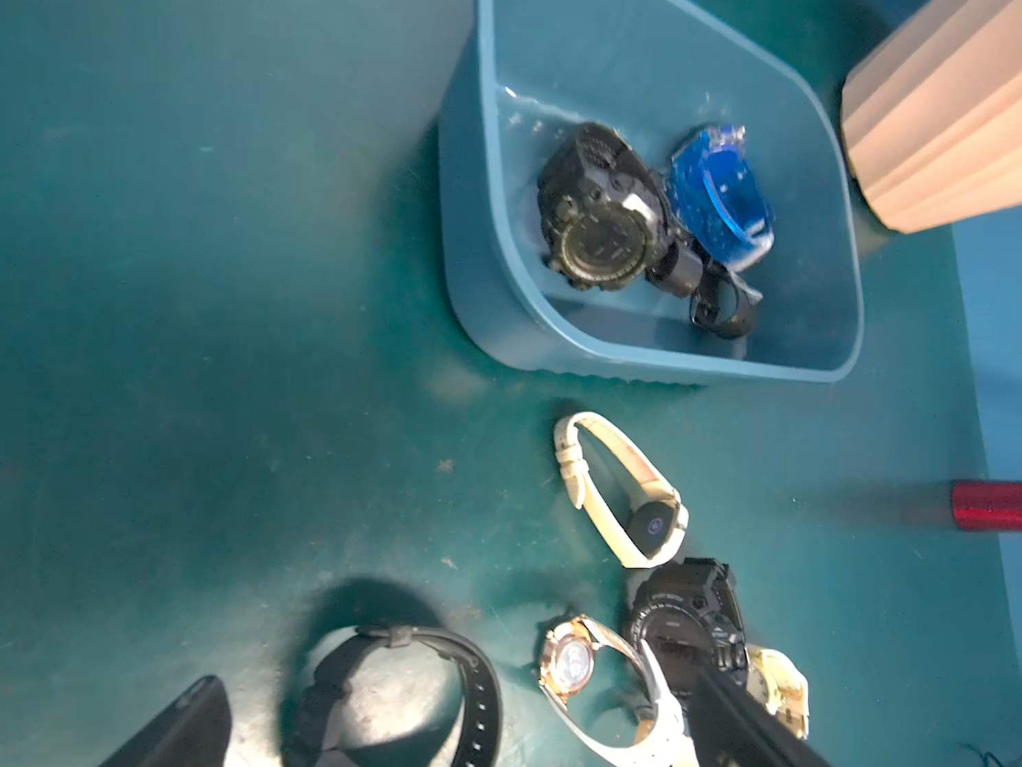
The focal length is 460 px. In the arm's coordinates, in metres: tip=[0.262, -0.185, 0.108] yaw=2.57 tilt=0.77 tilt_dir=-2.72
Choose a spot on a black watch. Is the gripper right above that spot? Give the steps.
Black watch: pixel (401, 636)
Spot straight below the gripper: (344, 580)
Offset right in the image: about 0.015 m
Offset up in the image: about -0.015 m
Image right, in the arm's axes = (cos(yaw), sin(yaw)) = (cos(2.57), sin(2.57)) = (-0.841, 0.541)
Image up, in the arm's axes = (-sin(yaw), cos(yaw)) = (-0.541, -0.841)
Move = offset right * image right + offset up * image up = 0.015 * (-0.841, 0.541) + (-0.015) * (-0.541, -0.841) = (-0.004, 0.021) m
New position = tip + move = (0.262, -0.185) + (-0.004, 0.021) = (0.258, -0.164) m
Length of the move = sqrt((-0.004)^2 + 0.021^2) = 0.021 m
Lined up (within 0.02 m)? 0.021 >= 0.02, so no
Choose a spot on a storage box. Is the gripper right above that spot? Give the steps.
Storage box: pixel (468, 258)
Spot straight below the gripper: (344, 580)
Offset right in the image: about 0.033 m
Offset up in the image: about 0.114 m
Image right, in the arm's axes = (cos(yaw), sin(yaw)) = (cos(2.57), sin(2.57)) = (-0.841, 0.541)
Image up, in the arm's axes = (-sin(yaw), cos(yaw)) = (-0.541, -0.841)
Move = offset right * image right + offset up * image up = 0.033 * (-0.841, 0.541) + 0.114 * (-0.541, -0.841) = (-0.089, -0.078) m
New position = tip + move = (0.262, -0.185) + (-0.089, -0.078) = (0.173, -0.263) m
Length of the move = sqrt((-0.089)^2 + (-0.078)^2) = 0.118 m
Lined up (within 0.02 m)? 0.118 >= 0.02, so no
